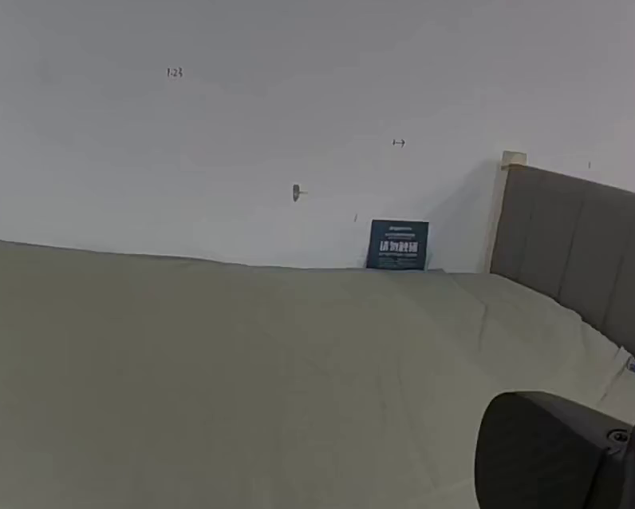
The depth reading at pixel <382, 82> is 45.2 inches.
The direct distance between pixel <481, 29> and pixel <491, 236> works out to 23.5 inches.
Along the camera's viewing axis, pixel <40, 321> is 26.3 inches out.
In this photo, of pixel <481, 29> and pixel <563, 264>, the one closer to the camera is pixel <563, 264>.
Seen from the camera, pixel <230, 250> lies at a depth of 46.9 inches.
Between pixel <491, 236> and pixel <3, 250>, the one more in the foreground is pixel <3, 250>.
